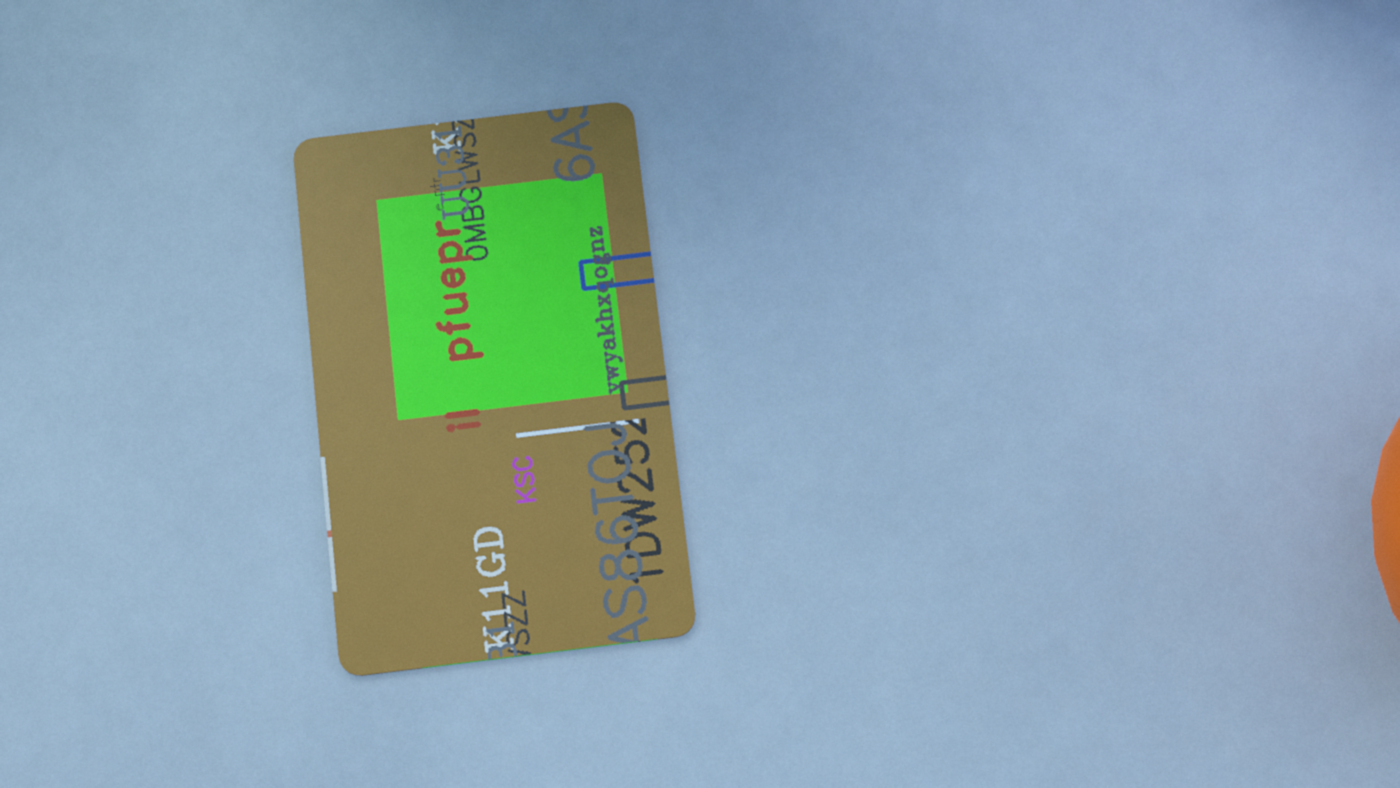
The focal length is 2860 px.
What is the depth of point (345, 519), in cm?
43.5
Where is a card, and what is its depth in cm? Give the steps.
Location: (490, 390)
Edge pixels: (454, 121), (519, 656)
Apparent size = sqrt((519 - 454)^2 + (656 - 121)^2) = 539 px
True size ≈ 8.6 cm
Depth = focal length * true size / apparent size = 2860 * 8.6 / 539 = 45.6 cm
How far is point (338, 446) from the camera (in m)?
0.438
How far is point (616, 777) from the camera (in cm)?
42.5
